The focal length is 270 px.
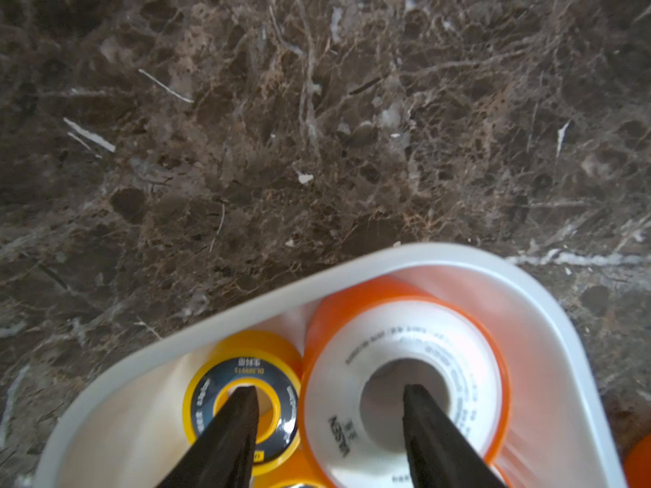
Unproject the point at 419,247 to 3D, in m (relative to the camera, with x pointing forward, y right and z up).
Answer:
(0.075, 0.026, -0.001)

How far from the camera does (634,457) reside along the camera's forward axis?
0.15 metres

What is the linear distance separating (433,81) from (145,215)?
0.16m

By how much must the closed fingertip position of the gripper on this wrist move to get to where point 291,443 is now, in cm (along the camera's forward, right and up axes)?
(2.7, -1.6, -3.3)

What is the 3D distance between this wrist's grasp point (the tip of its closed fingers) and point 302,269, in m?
0.06

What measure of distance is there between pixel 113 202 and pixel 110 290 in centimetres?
4.1

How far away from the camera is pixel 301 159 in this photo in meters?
0.14

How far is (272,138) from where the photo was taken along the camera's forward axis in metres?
0.14

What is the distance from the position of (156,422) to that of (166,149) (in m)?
0.11

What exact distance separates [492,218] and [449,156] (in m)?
0.04

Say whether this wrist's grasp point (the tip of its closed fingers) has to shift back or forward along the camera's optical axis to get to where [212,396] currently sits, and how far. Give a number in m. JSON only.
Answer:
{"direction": "forward", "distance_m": 0.025}

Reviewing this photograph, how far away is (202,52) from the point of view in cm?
13.2

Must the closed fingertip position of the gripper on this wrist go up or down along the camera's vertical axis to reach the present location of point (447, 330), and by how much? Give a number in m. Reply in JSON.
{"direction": "up", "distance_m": 0.024}

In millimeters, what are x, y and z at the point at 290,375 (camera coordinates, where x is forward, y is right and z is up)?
(120, -15, -54)

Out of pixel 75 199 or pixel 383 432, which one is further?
pixel 75 199

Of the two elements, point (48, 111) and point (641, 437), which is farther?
point (641, 437)

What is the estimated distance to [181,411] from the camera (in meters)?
0.12

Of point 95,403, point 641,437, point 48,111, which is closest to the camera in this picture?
point 95,403

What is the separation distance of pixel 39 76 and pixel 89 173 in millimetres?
47

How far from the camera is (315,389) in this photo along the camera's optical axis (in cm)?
8.8

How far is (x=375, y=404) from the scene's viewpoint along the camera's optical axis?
93mm

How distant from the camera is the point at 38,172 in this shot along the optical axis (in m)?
0.13

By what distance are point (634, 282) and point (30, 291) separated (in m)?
0.31

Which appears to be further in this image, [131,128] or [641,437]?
[641,437]

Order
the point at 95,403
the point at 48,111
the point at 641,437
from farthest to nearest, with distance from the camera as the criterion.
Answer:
the point at 641,437, the point at 48,111, the point at 95,403

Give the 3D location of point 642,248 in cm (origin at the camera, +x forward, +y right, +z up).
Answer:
(14.7, 17.4, -0.2)

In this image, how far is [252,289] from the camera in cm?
13.9
